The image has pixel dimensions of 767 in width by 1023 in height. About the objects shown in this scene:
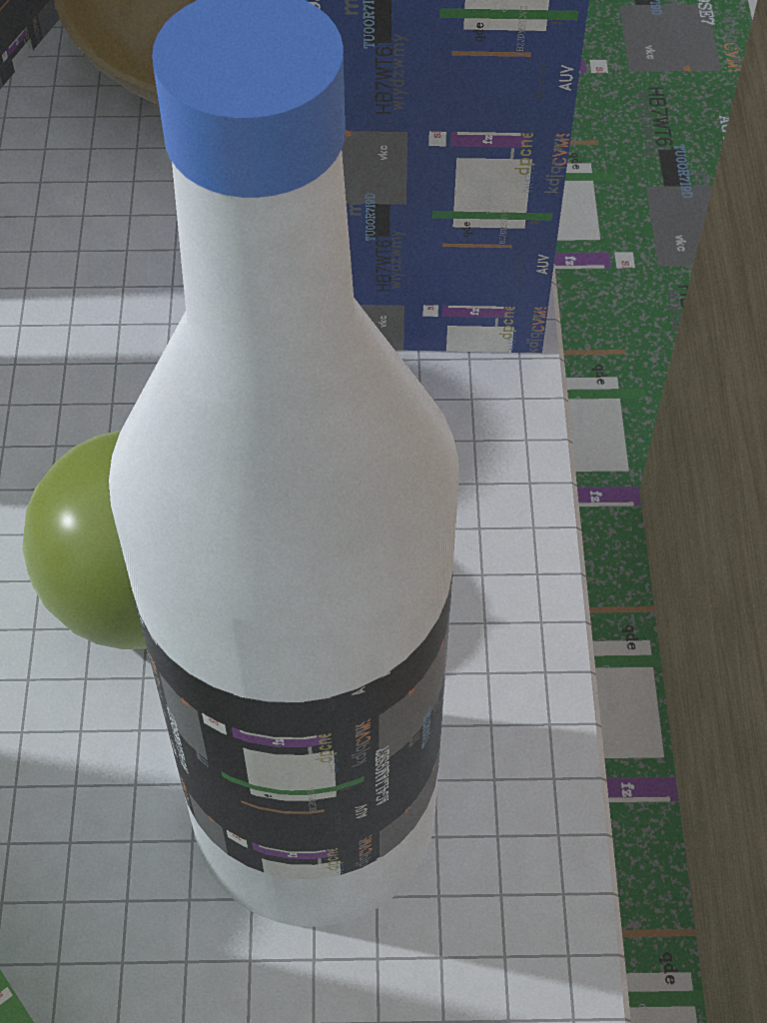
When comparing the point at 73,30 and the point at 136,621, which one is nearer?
the point at 136,621

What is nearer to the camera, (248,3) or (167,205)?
(248,3)

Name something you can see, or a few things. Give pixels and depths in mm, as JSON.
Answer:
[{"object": "bottle", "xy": [285, 492], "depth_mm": 309}]

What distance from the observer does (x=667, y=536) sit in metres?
1.427

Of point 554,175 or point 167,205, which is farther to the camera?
point 167,205

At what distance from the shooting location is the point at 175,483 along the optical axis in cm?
31.7

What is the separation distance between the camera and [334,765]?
38.8 cm

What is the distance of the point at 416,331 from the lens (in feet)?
1.949

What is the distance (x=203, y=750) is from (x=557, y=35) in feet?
0.781

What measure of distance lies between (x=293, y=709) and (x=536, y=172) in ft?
0.781

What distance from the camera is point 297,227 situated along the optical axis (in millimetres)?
266

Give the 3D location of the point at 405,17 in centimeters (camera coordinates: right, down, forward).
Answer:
(0.7, -14.6, 47.4)

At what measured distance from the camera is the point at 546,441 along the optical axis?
0.581 meters

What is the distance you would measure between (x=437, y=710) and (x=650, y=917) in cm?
98.2

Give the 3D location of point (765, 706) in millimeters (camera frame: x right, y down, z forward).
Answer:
(259, 132, 1082)

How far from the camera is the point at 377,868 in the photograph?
18.00 inches

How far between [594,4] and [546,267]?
1.517 metres

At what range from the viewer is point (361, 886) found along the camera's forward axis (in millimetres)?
462
